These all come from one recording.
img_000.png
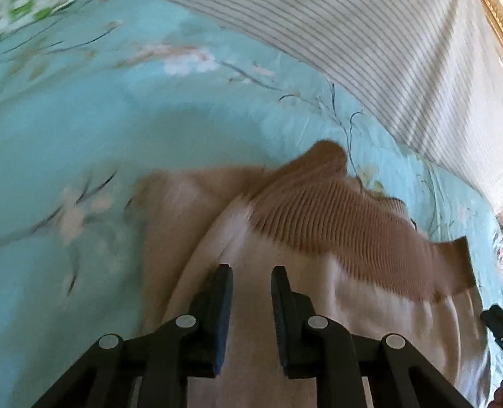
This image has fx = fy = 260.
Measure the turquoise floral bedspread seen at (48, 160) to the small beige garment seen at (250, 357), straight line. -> 15 centimeters
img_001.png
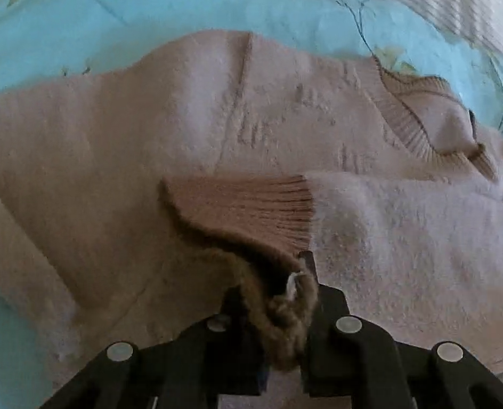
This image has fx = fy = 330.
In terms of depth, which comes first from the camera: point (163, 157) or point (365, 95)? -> Point (163, 157)
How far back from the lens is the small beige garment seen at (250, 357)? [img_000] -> 11 centimeters
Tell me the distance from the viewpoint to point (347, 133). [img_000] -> 26 centimeters
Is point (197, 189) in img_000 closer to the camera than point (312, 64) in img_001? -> Yes
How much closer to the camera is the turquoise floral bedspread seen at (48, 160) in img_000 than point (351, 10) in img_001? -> 18 centimeters
